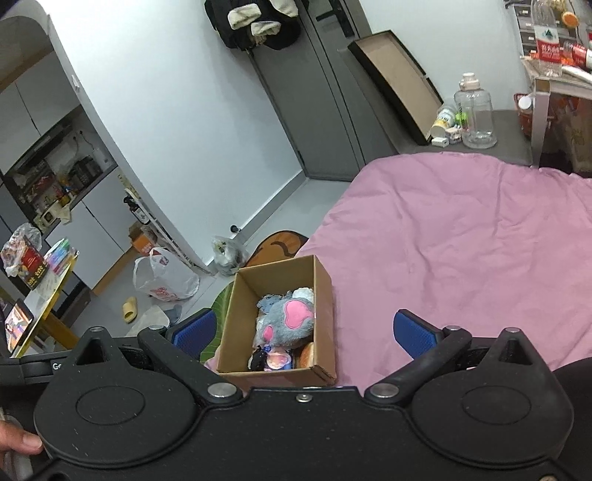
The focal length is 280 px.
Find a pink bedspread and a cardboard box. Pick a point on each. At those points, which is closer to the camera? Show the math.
Pink bedspread: at (477, 242), depth ≈ 42.4 cm
Cardboard box: at (276, 278), depth ≈ 48.6 cm
Compare the depths: 42.4 < 48.6
Closer to the camera: pink bedspread
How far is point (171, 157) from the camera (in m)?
1.168
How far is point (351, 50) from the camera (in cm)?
68.5
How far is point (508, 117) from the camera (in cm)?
71.5
